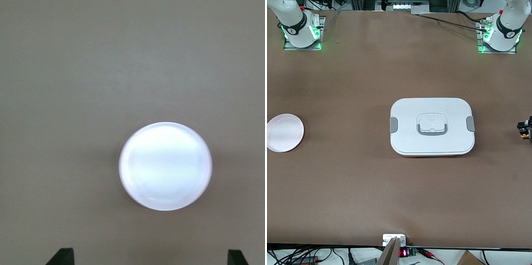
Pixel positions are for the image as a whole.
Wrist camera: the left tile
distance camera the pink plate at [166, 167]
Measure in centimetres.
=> 53.9
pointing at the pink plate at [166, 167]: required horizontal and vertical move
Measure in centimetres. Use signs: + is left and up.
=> (-0.4, 0.2)
